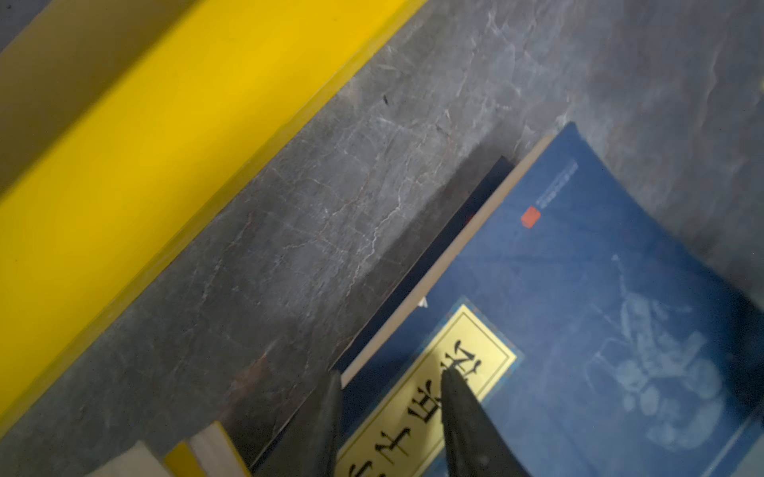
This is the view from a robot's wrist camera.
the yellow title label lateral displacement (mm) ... 5 to the right
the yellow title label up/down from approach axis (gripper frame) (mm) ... 18 down
